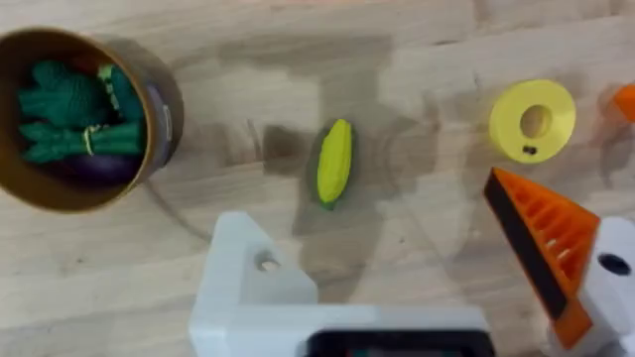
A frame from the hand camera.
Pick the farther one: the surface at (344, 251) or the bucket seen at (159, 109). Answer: surface at (344, 251)
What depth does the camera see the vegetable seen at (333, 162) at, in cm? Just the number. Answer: 37.5
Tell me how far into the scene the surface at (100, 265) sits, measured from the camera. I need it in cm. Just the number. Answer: 39.2
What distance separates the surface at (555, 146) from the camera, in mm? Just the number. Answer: 404
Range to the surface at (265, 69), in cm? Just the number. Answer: 38.3
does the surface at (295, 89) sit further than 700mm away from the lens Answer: Nope
